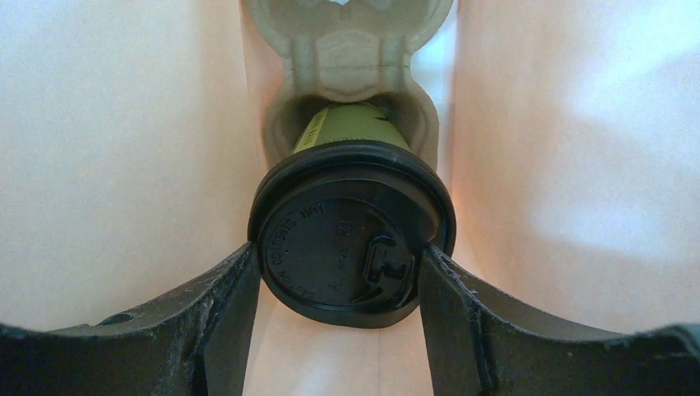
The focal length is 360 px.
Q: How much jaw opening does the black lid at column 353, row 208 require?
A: 8cm
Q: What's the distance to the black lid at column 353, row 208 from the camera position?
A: 13cm
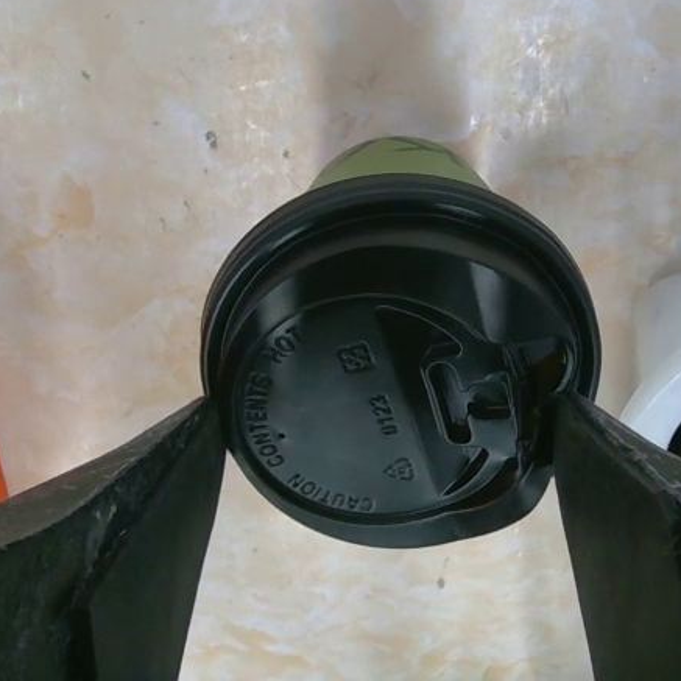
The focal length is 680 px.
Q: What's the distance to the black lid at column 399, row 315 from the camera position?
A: 13cm
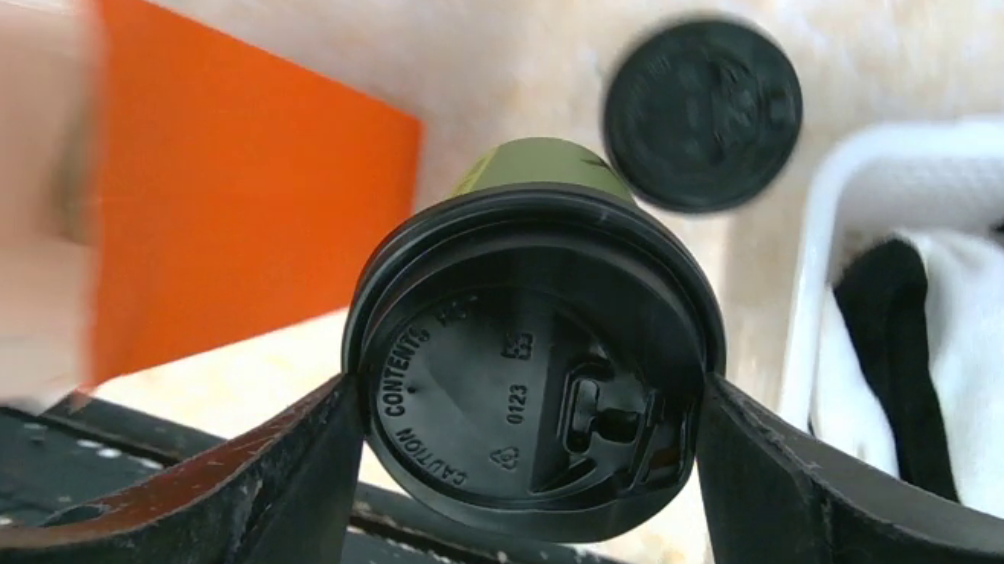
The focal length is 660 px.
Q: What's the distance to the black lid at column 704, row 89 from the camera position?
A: 29cm
